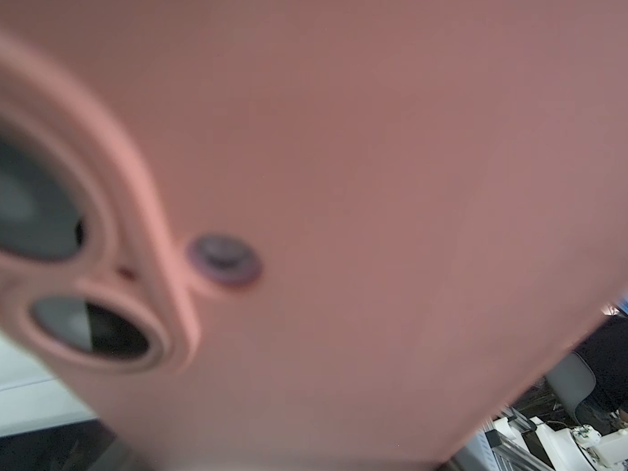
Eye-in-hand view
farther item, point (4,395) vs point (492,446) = Point (492,446)
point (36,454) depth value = 19.5 cm
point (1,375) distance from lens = 20.8 cm
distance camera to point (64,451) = 20.7 cm
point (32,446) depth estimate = 19.6 cm
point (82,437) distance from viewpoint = 21.8 cm
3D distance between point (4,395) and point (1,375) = 1.5 cm
